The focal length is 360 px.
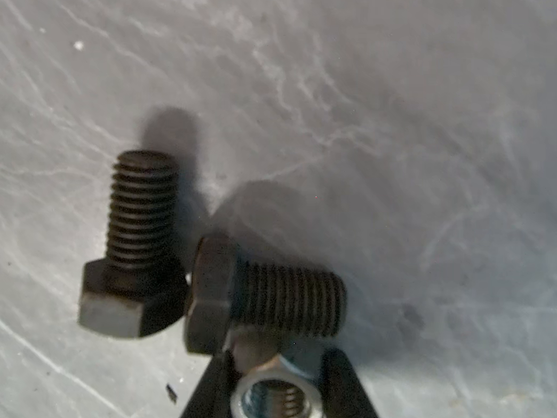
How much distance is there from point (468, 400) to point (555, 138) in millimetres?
68

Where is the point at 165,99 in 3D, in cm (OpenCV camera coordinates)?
(-2.5, -2.3, 7.7)

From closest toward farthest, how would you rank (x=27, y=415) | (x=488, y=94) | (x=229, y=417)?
(x=488, y=94) < (x=229, y=417) < (x=27, y=415)

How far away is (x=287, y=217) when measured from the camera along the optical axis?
8.5 cm

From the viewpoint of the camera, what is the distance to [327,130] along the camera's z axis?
76 millimetres

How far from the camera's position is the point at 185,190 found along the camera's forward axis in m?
0.085

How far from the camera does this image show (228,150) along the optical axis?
80 millimetres

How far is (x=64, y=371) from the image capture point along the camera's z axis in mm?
115

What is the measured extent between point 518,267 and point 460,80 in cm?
4.4

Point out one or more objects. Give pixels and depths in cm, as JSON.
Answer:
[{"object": "silver hex nut", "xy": [278, 407], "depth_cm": 9.3}]

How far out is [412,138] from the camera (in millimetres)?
74

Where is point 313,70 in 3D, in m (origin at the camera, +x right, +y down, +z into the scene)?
(0.007, -0.027, 0.071)

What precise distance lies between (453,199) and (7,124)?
0.340 ft

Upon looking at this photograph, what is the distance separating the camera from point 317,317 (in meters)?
0.079

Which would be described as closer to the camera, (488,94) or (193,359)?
(488,94)

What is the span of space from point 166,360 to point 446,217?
0.084m

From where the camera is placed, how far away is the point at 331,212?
0.083m

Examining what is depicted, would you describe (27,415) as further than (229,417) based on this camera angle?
Yes
